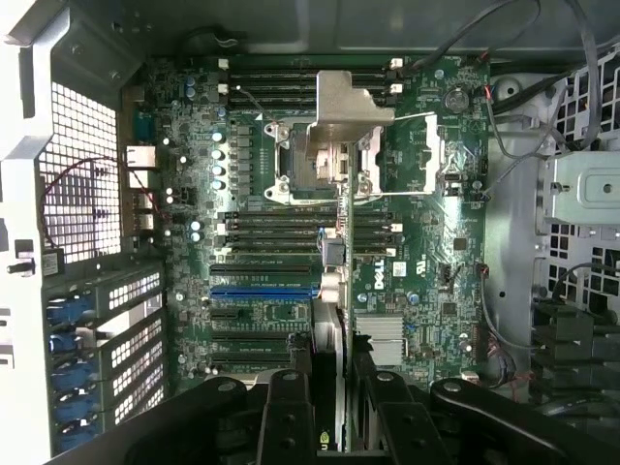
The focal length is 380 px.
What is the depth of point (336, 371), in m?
0.13
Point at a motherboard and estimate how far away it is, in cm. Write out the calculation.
Location: (259, 232)
Opposite edges: (162, 224), (484, 221)
Apparent span = √((484 - 162)² + (224 - 221)²) = 322 px
Physical span ≈ 28.5 cm
Depth = focal length × physical span / apparent span = 380 × 28.5 / 322 = 33.6 cm
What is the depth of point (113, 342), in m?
0.26
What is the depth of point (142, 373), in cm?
29.8
